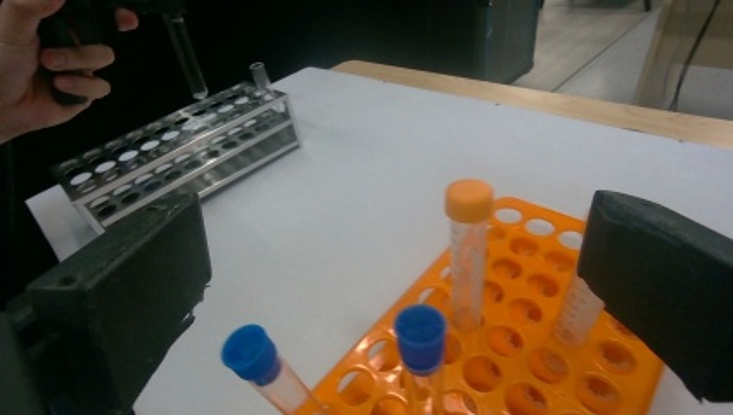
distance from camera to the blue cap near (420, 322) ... 12 cm
